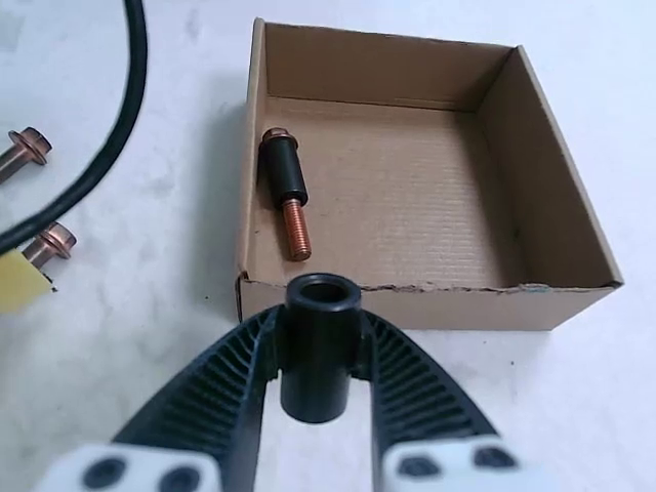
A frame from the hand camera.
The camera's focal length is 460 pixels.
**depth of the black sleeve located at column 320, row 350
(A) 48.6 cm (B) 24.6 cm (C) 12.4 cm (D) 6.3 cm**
(C) 12.4 cm

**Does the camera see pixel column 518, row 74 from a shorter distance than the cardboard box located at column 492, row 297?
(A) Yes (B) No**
(B) No

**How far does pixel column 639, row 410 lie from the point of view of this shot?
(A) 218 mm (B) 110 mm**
(A) 218 mm

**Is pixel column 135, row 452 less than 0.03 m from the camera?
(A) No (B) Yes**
(A) No

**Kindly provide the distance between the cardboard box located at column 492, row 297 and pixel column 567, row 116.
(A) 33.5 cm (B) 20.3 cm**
(B) 20.3 cm

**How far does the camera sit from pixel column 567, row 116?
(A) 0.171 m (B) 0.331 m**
(B) 0.331 m

